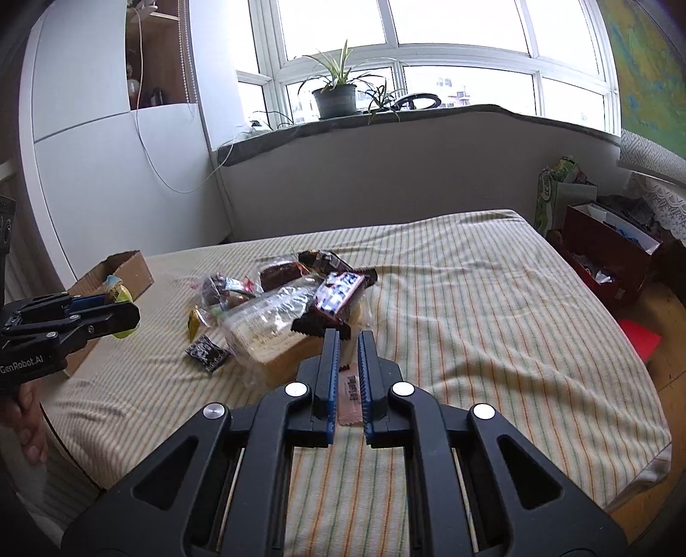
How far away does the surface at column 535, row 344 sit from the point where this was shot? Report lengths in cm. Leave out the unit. 16.3
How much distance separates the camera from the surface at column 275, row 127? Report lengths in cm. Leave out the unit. 134.1
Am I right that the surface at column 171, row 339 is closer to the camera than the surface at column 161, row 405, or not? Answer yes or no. no
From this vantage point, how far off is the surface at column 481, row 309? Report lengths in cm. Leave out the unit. 21.7
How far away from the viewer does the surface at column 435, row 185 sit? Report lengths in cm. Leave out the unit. 73.3
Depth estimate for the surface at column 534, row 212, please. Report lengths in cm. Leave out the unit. 71.8
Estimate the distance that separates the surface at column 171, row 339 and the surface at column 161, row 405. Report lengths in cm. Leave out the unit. 9.4
